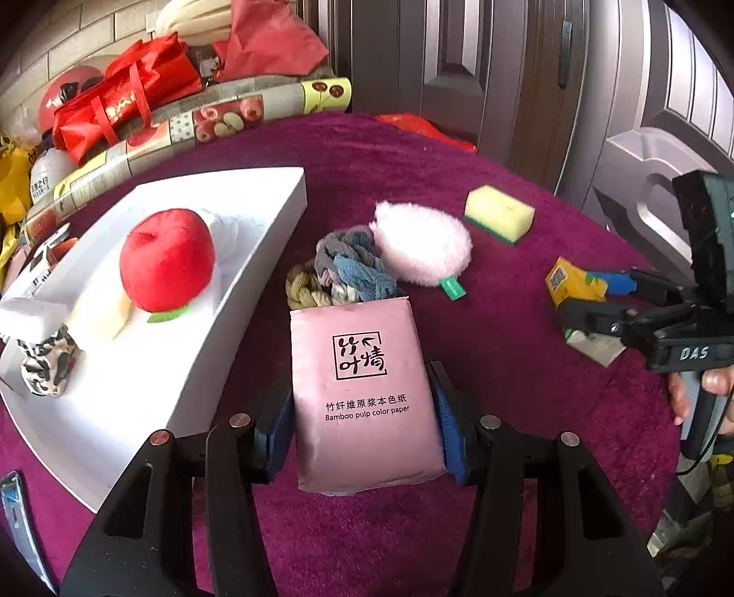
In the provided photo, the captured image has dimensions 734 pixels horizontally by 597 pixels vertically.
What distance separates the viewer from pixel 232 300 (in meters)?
0.142

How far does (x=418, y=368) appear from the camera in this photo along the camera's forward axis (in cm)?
9.6

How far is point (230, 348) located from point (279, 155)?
0.345 m

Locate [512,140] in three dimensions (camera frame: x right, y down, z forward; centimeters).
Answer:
(29.3, -31.3, 43.4)

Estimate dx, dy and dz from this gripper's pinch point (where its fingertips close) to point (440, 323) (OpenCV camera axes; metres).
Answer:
(0.049, -0.020, 0.042)

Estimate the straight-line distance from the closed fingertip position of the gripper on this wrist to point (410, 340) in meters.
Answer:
0.039

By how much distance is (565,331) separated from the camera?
14.0cm

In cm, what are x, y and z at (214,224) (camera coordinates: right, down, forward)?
(-11.4, -5.8, 19.0)

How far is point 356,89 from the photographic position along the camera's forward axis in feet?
2.173

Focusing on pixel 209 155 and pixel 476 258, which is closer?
pixel 476 258

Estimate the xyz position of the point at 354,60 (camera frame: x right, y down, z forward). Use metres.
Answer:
(-0.024, -0.683, 0.592)

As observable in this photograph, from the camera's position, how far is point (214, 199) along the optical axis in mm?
272

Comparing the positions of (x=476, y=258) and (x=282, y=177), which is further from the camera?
(x=282, y=177)

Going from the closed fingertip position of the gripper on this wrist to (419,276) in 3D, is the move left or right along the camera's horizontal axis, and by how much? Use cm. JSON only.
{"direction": "right", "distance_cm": 3.7}

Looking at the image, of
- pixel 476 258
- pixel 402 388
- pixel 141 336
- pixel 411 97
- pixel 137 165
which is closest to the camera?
pixel 402 388

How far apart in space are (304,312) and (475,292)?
0.425 ft

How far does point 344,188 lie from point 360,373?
0.817 feet

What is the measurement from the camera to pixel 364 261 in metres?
0.156

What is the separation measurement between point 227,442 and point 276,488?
0.209 feet

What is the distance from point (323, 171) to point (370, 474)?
0.335 m

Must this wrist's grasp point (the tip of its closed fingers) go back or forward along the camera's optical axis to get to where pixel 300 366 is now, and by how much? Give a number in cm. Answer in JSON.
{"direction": "back", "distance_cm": 3.2}

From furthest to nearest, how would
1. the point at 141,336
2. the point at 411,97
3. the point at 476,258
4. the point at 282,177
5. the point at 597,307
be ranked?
1. the point at 411,97
2. the point at 282,177
3. the point at 476,258
4. the point at 141,336
5. the point at 597,307

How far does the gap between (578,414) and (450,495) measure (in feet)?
0.302

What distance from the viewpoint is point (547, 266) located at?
0.210 metres

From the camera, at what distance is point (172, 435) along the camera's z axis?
0.064 m

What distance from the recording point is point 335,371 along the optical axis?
0.095m

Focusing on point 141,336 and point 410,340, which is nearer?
point 410,340
